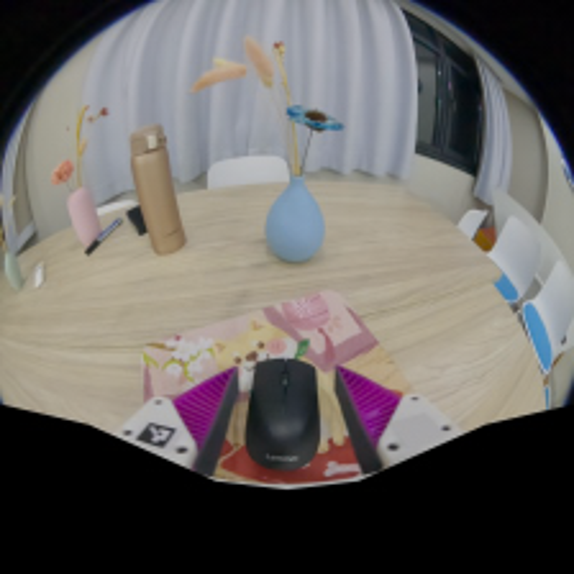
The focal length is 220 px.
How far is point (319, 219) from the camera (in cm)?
28.8
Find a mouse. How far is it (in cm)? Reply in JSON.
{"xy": [283, 421], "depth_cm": 14.0}
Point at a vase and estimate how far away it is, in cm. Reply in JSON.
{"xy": [295, 224], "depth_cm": 27.7}
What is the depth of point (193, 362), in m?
0.207
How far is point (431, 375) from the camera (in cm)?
20.4
